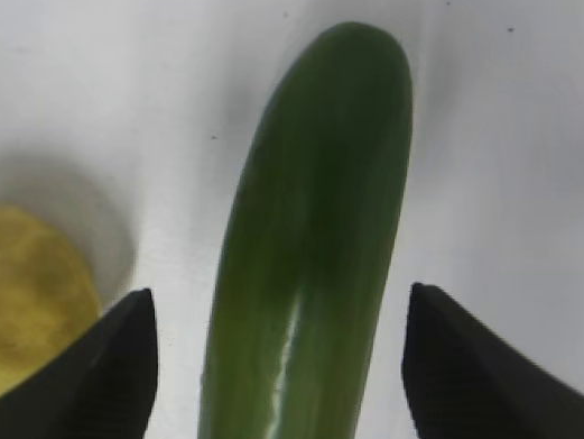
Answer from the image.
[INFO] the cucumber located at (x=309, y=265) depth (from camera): 5.3 inches
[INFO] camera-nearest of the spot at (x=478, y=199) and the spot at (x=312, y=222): the spot at (x=312, y=222)
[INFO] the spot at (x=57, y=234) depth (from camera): 6.3 inches
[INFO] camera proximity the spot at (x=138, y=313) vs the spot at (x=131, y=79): the spot at (x=138, y=313)
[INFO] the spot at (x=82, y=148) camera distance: 6.6 inches
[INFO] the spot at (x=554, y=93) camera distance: 6.3 inches
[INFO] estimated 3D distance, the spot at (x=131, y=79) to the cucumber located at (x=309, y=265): 3.2 inches
